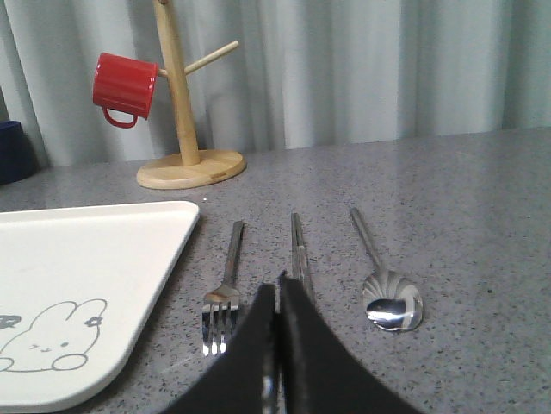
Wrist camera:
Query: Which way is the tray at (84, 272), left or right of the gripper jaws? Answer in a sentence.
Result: Horizontally, the tray at (84, 272) is offset from the gripper to the left.
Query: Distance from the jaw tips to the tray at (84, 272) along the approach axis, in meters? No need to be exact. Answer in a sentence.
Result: Moving straight along its axis, the tool tip reaches the level of the tray at (84, 272) after 0.21 meters.
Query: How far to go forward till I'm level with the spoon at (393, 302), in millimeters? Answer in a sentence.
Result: In the pointing direction, the distance still to close between the jaws and the spoon at (393, 302) is 133 millimeters.
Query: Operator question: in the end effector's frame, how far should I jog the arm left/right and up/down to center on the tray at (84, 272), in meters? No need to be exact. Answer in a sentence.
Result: The in-plane displacement from the gripper axis to the tray at (84, 272) amounts to 0.16 meters to the left and 0.11 meters down.
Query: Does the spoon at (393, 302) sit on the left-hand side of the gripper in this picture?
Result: Nope
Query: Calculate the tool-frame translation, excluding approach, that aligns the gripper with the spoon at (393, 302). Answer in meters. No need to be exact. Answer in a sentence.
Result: The in-plane displacement from the gripper axis to the spoon at (393, 302) amounts to 0.07 meters to the right and 0.09 meters down.
